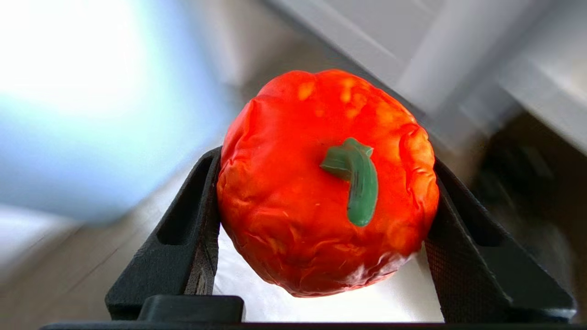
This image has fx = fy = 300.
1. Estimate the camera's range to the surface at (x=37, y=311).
Its depth is about 93.6 centimetres.
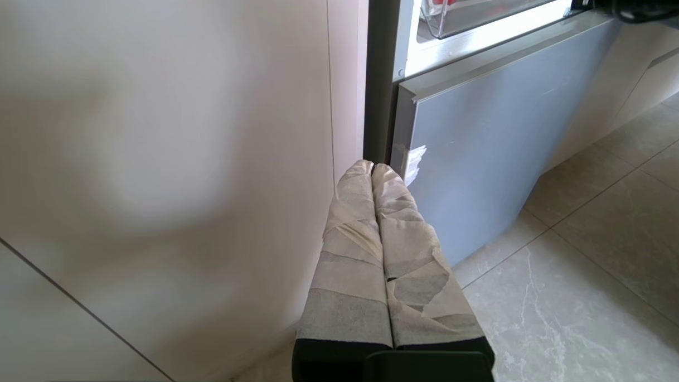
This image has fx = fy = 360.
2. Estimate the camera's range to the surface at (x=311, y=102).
Its depth is about 53.1 centimetres.
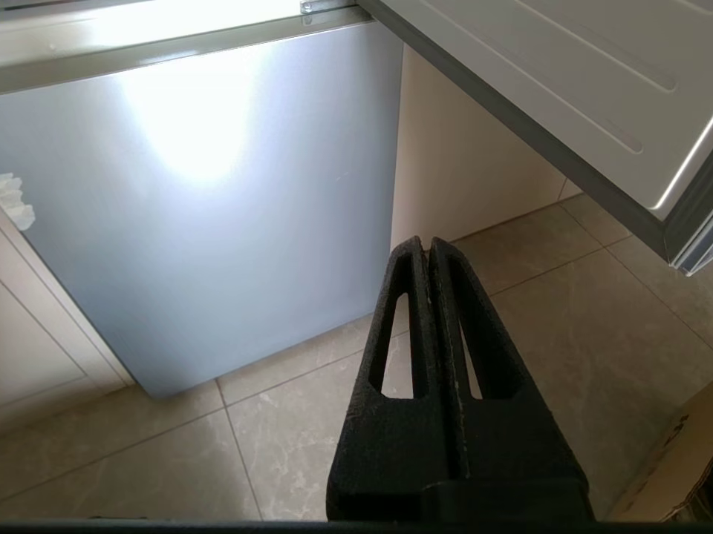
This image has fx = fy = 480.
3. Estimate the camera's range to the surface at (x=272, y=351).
Its depth is about 115.6 centimetres.
